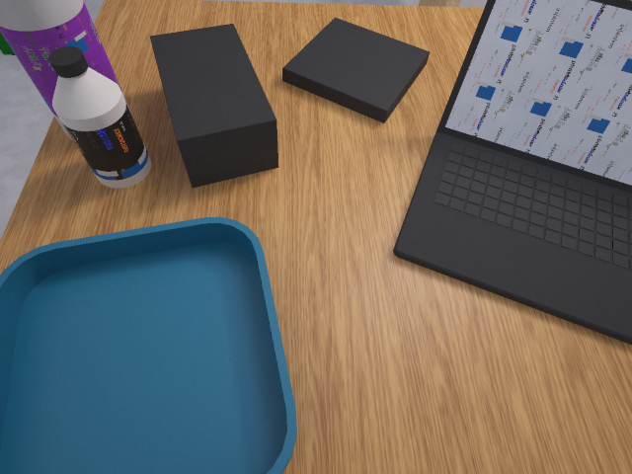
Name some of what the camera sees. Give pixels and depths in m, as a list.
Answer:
- box [356,68]: 0.604 m
- bottle [98,120]: 0.408 m
- laptop [536,164]: 0.533 m

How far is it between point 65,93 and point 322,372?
36.9 centimetres

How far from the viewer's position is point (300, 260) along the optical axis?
0.451 metres

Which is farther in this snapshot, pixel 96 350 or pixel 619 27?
pixel 619 27

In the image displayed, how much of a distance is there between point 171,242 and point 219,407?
0.180m

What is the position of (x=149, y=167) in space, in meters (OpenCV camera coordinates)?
(-0.210, -0.088, 0.506)

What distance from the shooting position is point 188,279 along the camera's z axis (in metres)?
0.428

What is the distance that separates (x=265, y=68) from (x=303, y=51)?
6.5cm

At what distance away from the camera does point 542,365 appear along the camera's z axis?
40.2 cm

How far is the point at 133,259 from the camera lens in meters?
0.438

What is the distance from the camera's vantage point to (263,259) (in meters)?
0.403

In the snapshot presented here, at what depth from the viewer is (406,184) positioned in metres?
0.519

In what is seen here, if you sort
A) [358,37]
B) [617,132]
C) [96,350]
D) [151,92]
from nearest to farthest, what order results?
[96,350]
[617,132]
[151,92]
[358,37]

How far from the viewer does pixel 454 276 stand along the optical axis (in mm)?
442

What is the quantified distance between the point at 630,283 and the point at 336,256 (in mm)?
326

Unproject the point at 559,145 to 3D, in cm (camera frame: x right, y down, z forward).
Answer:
(31.3, -11.8, 51.6)

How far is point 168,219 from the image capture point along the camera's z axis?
0.471 m

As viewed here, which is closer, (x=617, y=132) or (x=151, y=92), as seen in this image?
(x=617, y=132)
